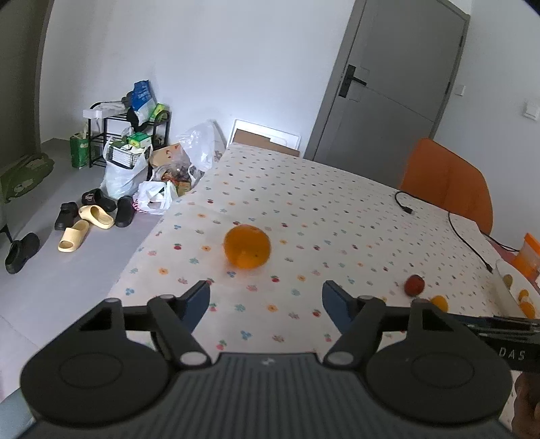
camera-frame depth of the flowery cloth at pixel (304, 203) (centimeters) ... 35
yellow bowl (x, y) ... not in frame
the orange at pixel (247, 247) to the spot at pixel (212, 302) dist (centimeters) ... 5
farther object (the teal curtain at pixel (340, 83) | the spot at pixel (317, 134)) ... not in the image
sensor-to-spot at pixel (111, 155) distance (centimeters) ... 132
